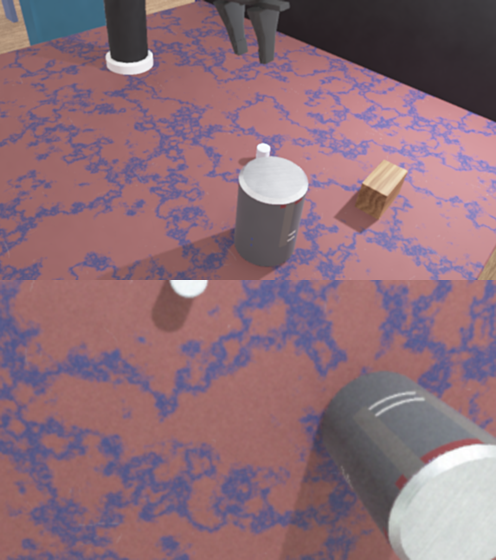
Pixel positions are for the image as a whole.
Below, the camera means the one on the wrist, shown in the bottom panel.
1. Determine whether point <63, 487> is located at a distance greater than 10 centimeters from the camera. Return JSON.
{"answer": true}
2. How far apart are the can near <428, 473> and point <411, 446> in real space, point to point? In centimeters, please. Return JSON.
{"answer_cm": 1.9}
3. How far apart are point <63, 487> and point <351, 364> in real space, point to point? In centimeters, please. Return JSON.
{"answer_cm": 20.7}
